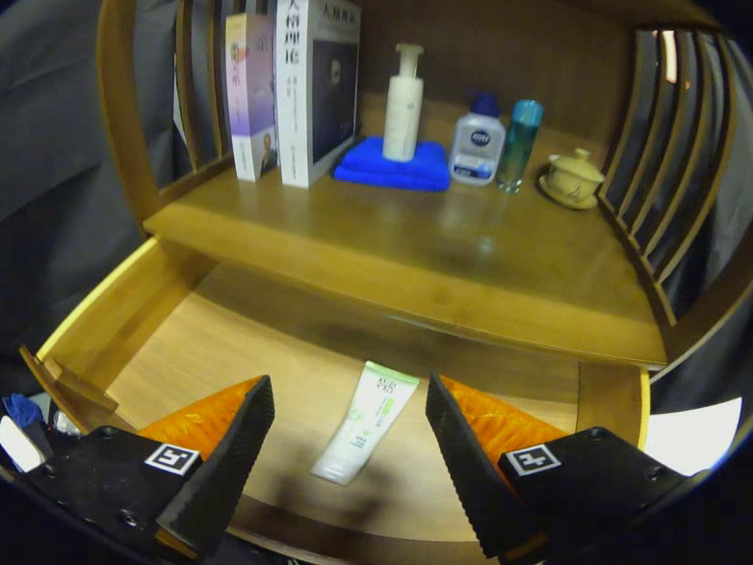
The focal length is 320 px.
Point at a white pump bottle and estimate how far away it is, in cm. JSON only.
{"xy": [403, 106], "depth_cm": 33.3}
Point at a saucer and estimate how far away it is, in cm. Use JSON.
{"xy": [574, 204], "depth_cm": 33.1}
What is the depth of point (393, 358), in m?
0.30
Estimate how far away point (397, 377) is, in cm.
27.6
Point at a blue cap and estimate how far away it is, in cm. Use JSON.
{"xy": [485, 105], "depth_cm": 29.5}
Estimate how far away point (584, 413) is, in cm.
21.4
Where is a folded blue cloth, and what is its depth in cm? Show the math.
Location: (394, 168)
Opposite edges: (341, 158), (448, 169)
Apparent size = √((448 - 341)² + (169 - 158)²) = 108 px
Actual size ≈ 12.6 cm
Depth = focal length · actual size / apparent size = 320 · 12.6 / 108 = 37.3 cm
